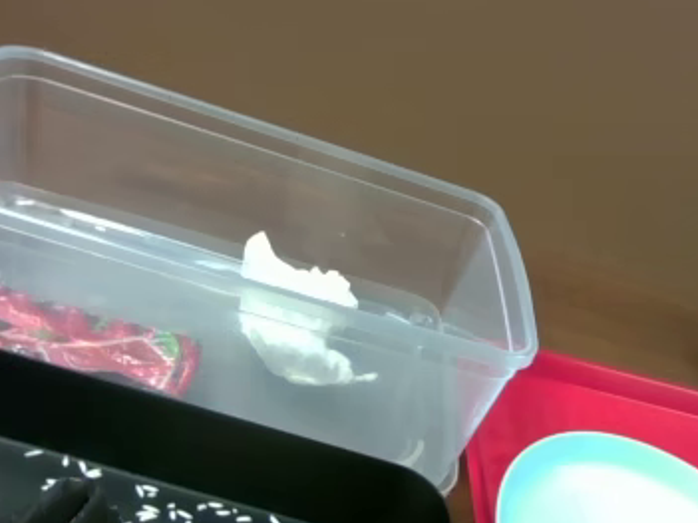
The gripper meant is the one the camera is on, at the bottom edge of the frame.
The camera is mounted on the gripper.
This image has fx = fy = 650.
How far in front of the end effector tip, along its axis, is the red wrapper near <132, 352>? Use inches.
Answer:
approx. 8.0 inches
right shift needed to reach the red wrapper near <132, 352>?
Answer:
no
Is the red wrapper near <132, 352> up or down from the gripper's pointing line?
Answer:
down
